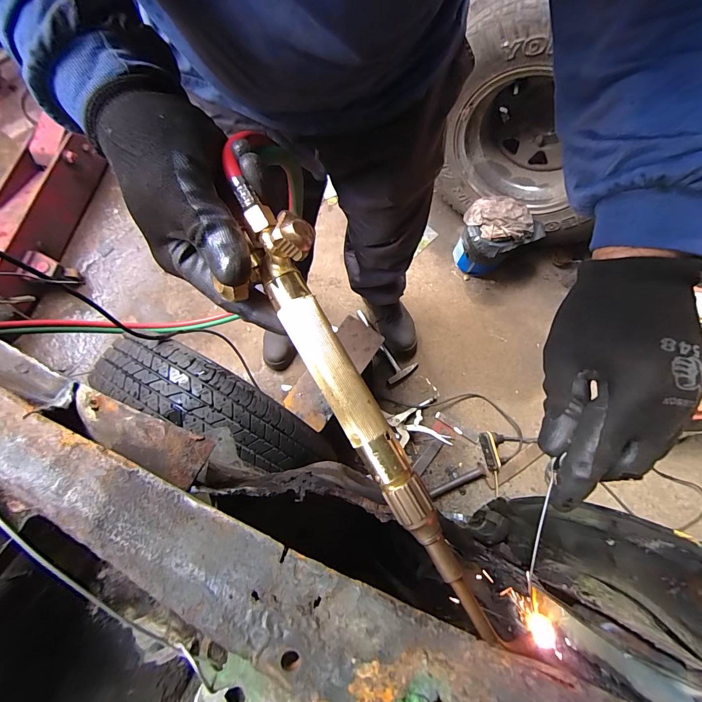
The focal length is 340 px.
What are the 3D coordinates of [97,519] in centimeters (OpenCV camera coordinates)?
(-10.3, 6.8, 13.9)

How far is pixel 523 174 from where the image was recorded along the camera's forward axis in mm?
1136

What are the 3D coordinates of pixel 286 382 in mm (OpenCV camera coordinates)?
(-221, 106, 1169)

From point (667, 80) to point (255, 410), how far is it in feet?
1.830

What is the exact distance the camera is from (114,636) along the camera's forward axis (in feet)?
0.591

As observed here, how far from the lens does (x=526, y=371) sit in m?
1.169

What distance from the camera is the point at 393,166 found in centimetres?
52.7

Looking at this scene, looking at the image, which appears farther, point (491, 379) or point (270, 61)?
point (491, 379)

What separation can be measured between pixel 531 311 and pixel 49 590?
4.434ft

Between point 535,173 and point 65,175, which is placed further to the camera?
point 65,175

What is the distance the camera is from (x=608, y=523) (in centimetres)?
29.6

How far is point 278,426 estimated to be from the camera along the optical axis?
57.7cm

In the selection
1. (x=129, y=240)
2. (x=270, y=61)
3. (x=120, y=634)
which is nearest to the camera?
(x=120, y=634)

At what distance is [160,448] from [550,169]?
4.383 ft

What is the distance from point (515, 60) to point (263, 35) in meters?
0.812

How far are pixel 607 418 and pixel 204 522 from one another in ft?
0.741

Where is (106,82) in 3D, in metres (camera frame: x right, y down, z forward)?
(-0.149, -0.164, 0.209)

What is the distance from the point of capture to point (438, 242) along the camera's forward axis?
4.305 feet

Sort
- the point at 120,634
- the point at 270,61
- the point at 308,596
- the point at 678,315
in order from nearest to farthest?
the point at 308,596 < the point at 120,634 < the point at 678,315 < the point at 270,61

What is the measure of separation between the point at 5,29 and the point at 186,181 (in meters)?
0.159

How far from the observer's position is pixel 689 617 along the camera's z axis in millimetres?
237

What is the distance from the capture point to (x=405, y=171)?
53.3 centimetres

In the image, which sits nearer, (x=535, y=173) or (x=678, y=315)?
(x=678, y=315)
